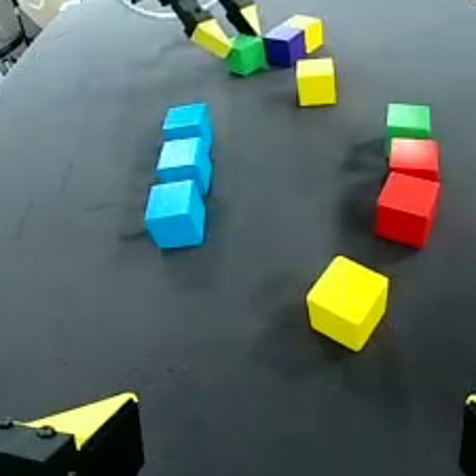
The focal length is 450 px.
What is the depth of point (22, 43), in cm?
183.0
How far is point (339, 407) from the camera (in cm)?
20.8
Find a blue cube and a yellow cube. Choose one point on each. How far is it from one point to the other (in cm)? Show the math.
Blue cube: pixel (174, 214), depth: about 26.3 cm
Yellow cube: pixel (348, 303), depth: about 21.1 cm
Gap in the image plane: about 10.9 cm
Depth gap = 26.3 - 21.1 = 5.2 cm
Distance = sqrt(gap in the image plane^2 + depth gap^2) = sqrt(10.9^2 + 5.2^2) = 12.1 cm
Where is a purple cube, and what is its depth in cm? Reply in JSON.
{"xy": [286, 45], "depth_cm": 39.9}
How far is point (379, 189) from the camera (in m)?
0.300
